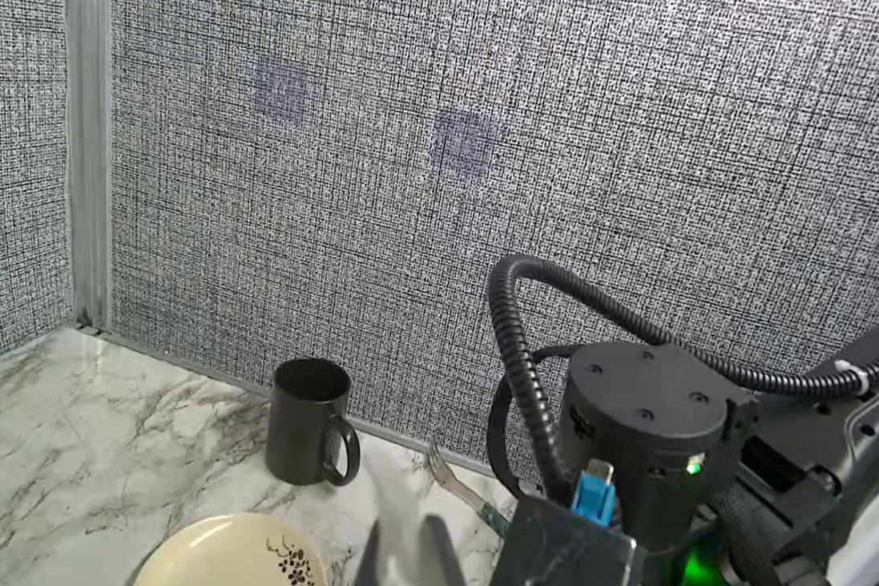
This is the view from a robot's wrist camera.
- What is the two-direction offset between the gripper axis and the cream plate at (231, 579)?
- left 134 mm, down 344 mm
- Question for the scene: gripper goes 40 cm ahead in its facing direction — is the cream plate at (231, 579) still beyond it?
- no
